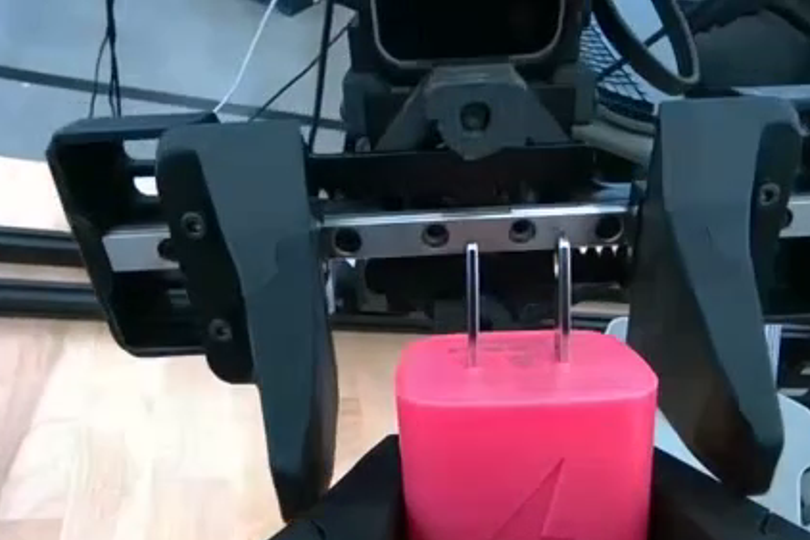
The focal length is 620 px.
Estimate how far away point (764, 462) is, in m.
0.084
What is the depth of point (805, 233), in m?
0.154
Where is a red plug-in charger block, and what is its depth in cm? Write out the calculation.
Position in the image: (528, 496)
Endpoints: (404, 493), (649, 493)
Span in pixels = 649 - 404 = 245 px
Physical span ≈ 3.1 cm
Depth = focal length * physical span / span in pixels = 620 * 3.1 / 245 = 7.8 cm
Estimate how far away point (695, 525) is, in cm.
7.2
